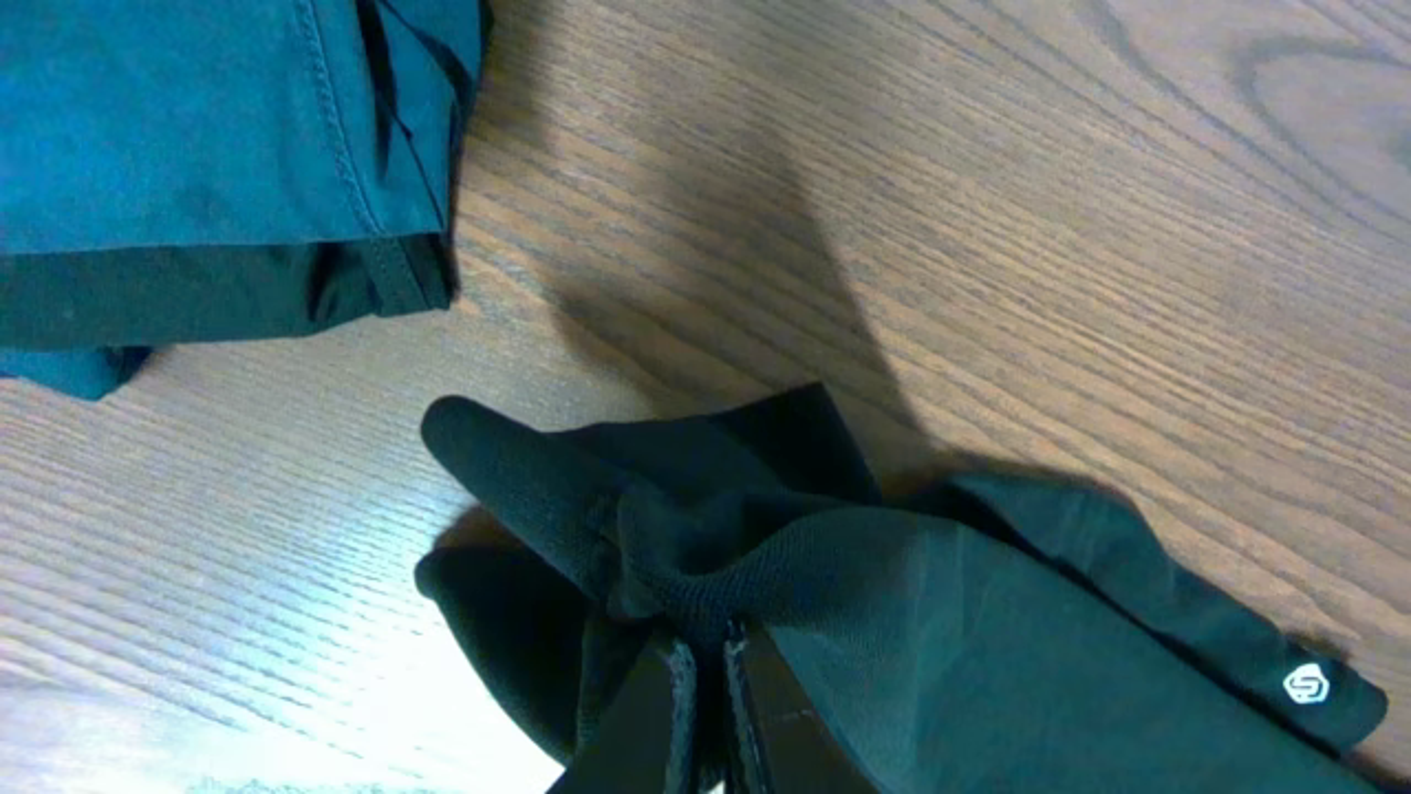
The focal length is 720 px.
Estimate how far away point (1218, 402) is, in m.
0.344
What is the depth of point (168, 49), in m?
0.171
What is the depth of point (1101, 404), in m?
0.334
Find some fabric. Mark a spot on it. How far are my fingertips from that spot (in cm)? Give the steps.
Where the fingertips would meet: at (704, 651), depth ≈ 9.5 cm
Fabric: at (1021, 660), depth ≈ 31.3 cm
Forward = object depth - fingertip depth = 31.3 - 9.5 = 21.8 cm
Right of the fingertips ≈ 13.7 cm
Down from the fingertips ≈ 8.2 cm
Straight-line distance = √(forward² + right² + down²) = √(21.8² + 13.7² + 8.2²) = 27.0 cm
